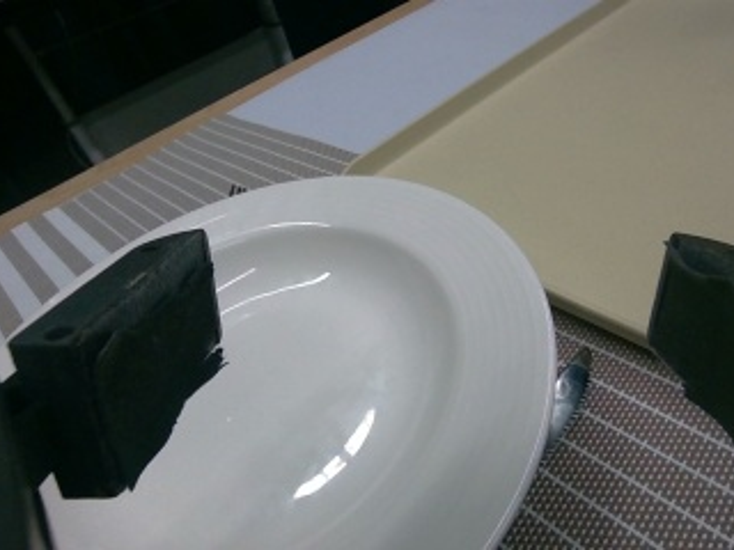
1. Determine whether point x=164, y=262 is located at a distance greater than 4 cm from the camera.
yes
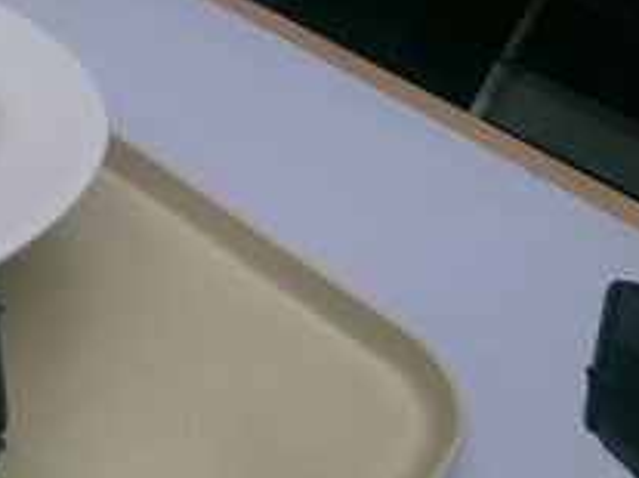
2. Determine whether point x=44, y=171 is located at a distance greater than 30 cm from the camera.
no
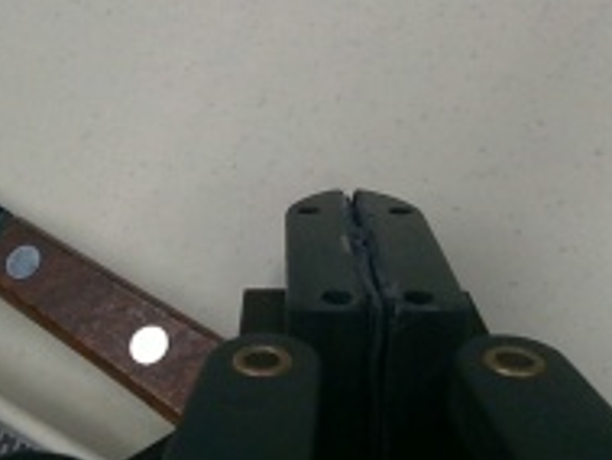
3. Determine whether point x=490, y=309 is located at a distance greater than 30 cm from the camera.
no
